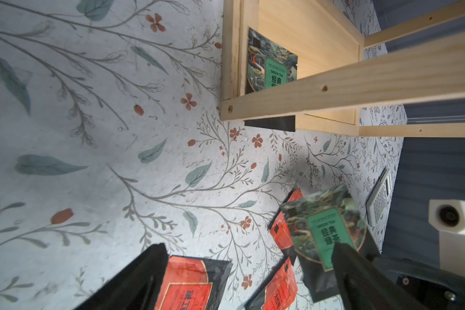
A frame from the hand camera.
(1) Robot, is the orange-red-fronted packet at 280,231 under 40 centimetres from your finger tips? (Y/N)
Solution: Y
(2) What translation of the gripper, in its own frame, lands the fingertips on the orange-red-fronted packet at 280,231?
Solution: 4.7 centimetres right, 12.0 centimetres down, 11.3 centimetres forward
